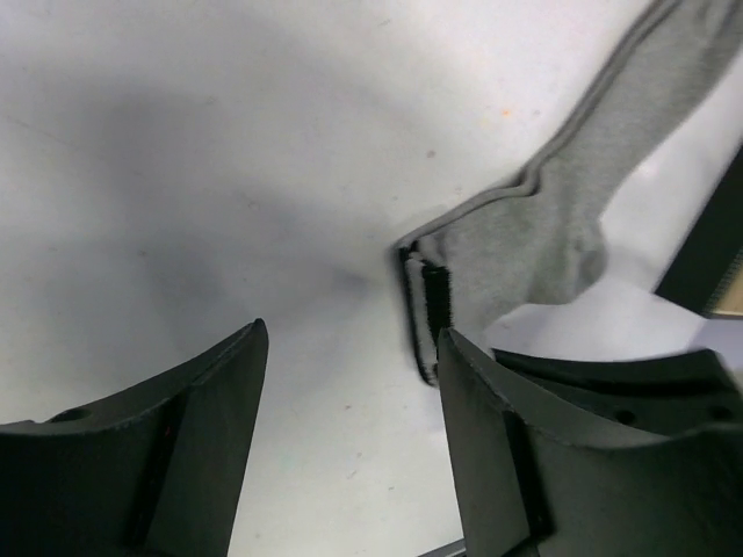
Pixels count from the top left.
what's the forward distance to the light grey sock from the fingertips along the tool axis
Answer:
Something like 94 mm.
Looking at the image, is the light grey sock situated on the gripper's left or right?
Answer:
Right.
